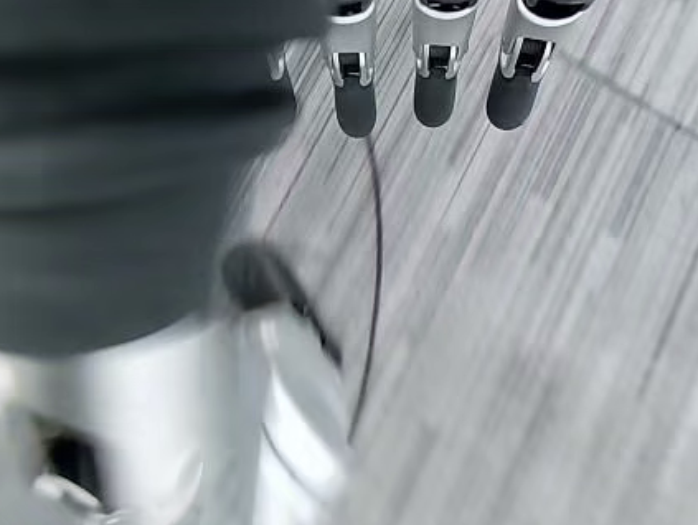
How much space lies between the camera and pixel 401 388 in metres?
0.613

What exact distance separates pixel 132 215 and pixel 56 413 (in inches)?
3.62

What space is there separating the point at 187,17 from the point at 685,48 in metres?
0.821

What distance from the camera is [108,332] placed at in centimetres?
14.1

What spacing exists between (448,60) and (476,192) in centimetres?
50.0

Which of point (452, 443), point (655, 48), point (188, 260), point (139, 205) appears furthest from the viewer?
point (655, 48)

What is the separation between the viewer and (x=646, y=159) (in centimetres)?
67.4

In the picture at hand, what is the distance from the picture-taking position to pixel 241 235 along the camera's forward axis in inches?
23.50

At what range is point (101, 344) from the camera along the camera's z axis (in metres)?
0.144

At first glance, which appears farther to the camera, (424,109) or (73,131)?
(424,109)

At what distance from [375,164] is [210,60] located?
56.6cm

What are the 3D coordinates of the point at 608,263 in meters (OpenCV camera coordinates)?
(0.320, 0.000, 0.659)

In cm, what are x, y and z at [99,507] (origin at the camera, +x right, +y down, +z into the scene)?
(-9.4, 9.2, 20.0)

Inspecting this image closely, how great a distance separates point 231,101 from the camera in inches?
2.69

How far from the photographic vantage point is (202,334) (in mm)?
166

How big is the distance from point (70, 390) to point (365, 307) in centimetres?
46.6

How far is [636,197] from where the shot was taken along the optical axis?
669 mm

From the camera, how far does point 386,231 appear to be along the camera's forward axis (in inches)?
24.40

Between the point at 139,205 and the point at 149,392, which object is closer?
the point at 139,205

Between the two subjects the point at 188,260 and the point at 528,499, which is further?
the point at 528,499

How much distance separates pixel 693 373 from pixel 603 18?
0.463 metres

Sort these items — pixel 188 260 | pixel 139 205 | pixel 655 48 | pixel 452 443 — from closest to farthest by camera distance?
pixel 139 205
pixel 188 260
pixel 452 443
pixel 655 48

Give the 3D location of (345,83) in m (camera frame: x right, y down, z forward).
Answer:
(-0.001, -0.053, 0.152)
